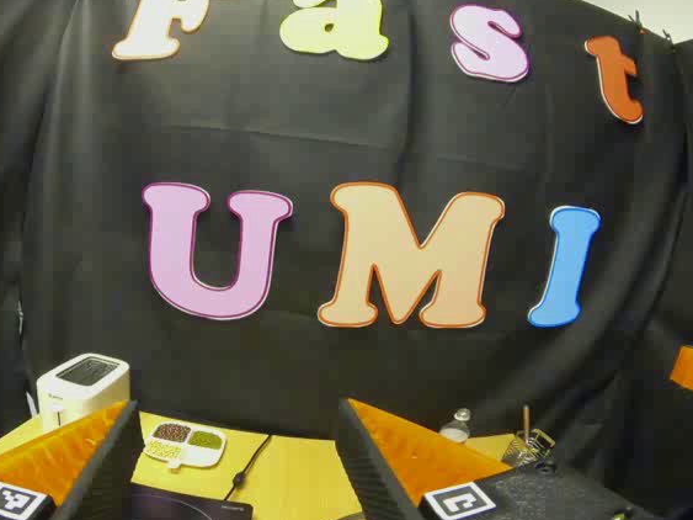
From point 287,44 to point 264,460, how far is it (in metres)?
0.924

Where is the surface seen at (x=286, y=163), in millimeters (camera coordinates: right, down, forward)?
(-104, -197, 680)

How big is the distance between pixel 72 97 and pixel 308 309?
74.4cm

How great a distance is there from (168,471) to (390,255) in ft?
1.981

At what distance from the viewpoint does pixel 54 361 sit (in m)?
0.700

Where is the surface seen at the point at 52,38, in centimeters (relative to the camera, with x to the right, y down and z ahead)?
(-65.9, -60.2, 59.1)

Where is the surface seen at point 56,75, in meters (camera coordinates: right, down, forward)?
(-0.649, -0.491, 0.631)

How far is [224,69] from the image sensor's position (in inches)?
25.95

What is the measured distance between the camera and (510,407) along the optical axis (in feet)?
2.629

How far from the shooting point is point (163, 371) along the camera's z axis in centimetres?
73.4

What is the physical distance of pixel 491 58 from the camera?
676mm

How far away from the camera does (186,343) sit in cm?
72.8

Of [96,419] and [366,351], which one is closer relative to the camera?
[96,419]

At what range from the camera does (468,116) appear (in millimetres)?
689

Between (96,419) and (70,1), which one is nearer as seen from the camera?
(96,419)

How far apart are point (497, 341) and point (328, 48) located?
0.737 meters

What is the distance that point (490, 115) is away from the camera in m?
0.689

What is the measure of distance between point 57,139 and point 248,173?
469 mm

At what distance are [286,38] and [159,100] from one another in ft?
0.973

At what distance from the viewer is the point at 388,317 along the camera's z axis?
0.730 metres
